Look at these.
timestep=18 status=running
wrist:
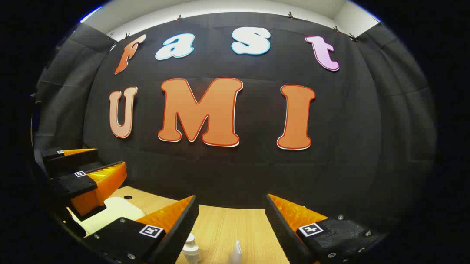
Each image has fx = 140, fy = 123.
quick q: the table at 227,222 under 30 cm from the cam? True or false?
false
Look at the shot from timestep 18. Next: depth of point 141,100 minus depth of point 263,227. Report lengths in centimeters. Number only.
12.4
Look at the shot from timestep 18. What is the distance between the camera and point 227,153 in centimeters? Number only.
58.6
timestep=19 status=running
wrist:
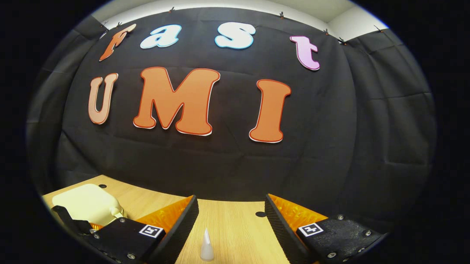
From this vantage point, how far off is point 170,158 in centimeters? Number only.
57.8
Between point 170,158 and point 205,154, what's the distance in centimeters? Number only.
17.1
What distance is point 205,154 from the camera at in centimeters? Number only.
59.5
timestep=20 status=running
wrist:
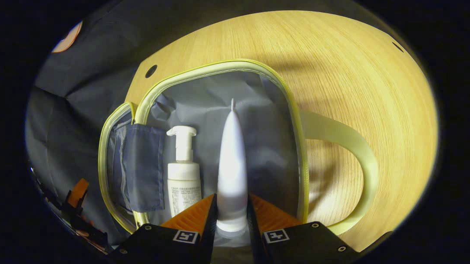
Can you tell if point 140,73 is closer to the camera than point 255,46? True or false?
false
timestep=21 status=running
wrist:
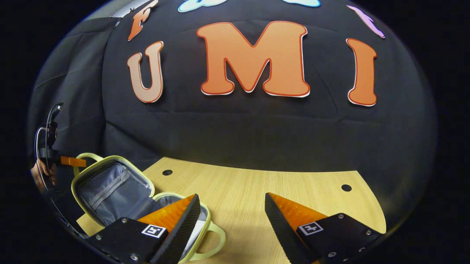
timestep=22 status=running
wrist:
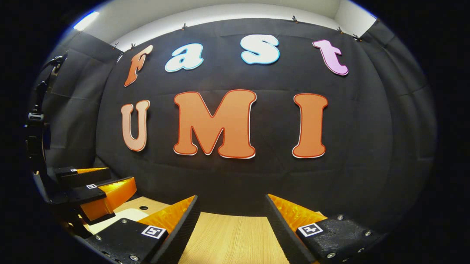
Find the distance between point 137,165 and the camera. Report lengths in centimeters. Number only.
65.0
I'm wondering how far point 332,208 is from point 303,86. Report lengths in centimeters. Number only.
77.0
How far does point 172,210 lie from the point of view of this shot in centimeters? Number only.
10.2
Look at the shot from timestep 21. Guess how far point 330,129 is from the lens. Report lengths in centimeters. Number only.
44.0
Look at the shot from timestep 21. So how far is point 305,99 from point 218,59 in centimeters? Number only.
33.6
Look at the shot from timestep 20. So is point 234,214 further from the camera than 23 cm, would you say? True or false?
false
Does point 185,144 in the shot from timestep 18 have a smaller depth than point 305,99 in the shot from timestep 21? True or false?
false
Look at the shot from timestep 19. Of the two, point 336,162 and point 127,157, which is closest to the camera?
point 127,157
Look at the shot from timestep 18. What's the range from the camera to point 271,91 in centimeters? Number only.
57.1
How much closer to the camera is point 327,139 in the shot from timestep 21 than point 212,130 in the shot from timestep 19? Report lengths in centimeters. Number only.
11.8
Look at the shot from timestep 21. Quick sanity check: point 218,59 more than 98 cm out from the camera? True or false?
false
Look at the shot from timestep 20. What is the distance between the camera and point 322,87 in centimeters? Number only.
17.2
